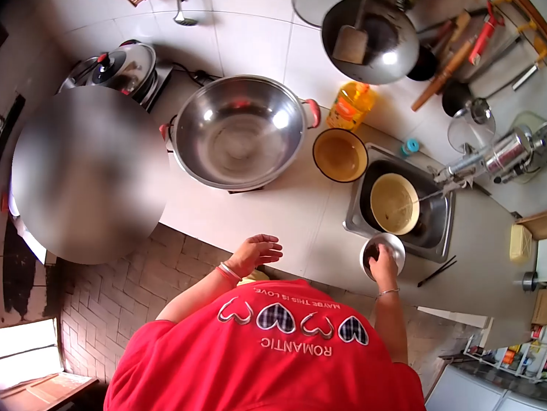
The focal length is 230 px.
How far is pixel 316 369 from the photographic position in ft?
0.659

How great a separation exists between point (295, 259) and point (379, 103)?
58.8cm

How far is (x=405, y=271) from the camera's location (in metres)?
0.713

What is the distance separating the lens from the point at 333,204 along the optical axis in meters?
0.702

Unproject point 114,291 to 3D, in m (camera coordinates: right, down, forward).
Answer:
(-1.193, 0.626, 1.278)

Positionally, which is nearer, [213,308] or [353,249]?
[213,308]

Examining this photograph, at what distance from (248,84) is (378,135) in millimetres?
525

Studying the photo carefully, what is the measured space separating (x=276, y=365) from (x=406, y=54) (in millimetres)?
546

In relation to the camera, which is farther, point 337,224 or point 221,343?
point 337,224

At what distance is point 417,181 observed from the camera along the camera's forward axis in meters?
0.738

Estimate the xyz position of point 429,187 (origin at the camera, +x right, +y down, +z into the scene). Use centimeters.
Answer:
(61.5, -7.3, 73.9)

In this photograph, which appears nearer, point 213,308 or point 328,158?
point 213,308

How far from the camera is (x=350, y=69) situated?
402 millimetres

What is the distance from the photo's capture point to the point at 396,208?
784 millimetres

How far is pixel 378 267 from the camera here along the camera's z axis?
1.795 feet

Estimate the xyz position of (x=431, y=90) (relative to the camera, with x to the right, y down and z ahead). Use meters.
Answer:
(0.375, -0.281, 0.391)

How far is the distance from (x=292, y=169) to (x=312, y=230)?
0.202 m

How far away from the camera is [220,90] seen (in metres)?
0.550

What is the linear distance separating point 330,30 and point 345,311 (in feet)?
1.700

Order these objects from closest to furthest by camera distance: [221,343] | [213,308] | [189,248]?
[221,343] → [213,308] → [189,248]

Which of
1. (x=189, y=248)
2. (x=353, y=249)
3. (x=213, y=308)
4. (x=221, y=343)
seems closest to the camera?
(x=221, y=343)

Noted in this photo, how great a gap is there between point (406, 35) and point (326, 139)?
0.434 m

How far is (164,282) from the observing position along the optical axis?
1319 mm
